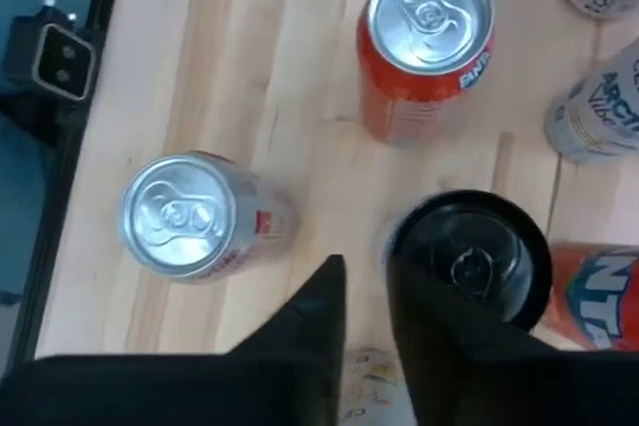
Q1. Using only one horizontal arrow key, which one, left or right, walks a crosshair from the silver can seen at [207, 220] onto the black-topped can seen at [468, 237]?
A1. Right.

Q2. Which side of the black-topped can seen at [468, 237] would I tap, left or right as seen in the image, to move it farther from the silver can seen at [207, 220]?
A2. Left.

